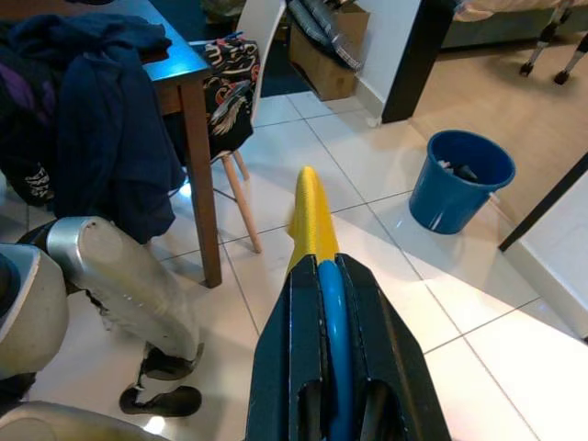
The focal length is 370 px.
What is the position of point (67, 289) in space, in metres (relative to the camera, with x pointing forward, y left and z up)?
(0.431, 0.260, -0.086)

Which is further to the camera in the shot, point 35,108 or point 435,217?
point 435,217

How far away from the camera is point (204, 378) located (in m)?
0.953

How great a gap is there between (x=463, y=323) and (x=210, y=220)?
80.4 cm

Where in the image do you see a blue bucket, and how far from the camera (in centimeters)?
[462,183], 112.7 centimeters

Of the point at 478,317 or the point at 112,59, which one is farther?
the point at 478,317

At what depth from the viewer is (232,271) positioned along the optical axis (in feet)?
3.794

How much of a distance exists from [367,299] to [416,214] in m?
1.343

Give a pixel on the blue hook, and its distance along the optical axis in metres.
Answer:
(332,313), 0.079 metres

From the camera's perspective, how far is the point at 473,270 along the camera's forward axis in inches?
48.82

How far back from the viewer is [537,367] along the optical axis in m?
1.045

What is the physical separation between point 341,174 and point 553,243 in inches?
29.02

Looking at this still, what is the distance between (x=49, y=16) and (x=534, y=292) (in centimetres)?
142.5

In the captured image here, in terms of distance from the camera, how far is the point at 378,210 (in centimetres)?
137.4

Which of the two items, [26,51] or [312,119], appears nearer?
[26,51]

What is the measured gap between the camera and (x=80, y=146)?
21.49 inches

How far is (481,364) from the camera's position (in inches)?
40.80

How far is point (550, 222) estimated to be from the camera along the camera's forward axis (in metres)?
1.123

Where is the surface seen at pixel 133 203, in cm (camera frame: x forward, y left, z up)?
(66.0, 28.1, 2.2)
